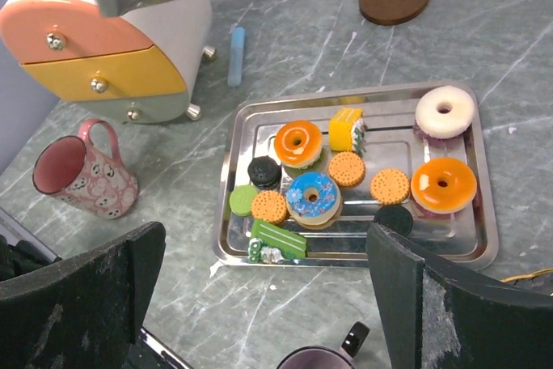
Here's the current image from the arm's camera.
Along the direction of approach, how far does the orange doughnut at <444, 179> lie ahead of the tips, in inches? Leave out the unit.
7.5
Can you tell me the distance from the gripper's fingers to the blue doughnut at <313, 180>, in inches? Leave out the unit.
12.1
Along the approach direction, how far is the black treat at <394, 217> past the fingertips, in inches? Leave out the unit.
6.5
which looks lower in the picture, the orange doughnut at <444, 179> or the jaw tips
the jaw tips
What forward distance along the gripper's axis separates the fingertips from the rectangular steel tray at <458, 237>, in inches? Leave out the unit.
5.4
